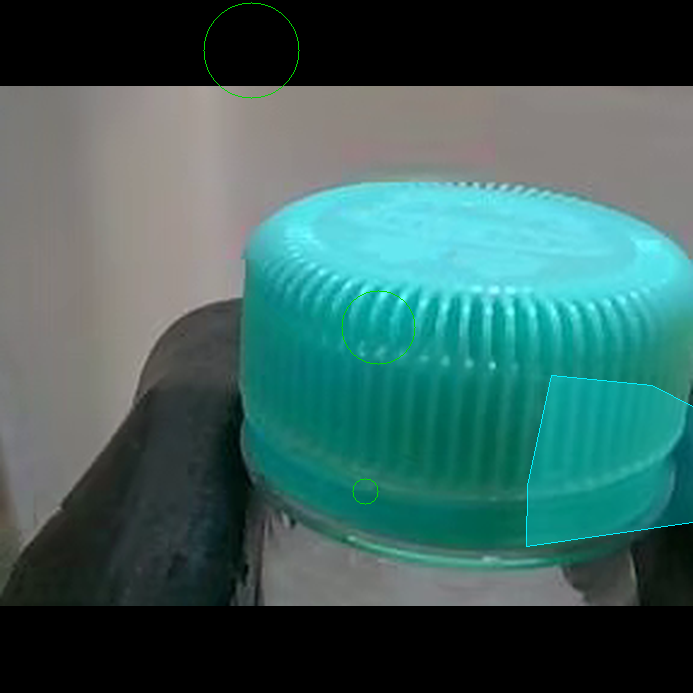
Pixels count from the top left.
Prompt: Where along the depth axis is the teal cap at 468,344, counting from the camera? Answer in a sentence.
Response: That's 57 millimeters.

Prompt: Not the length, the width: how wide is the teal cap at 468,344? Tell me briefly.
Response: 31 millimeters

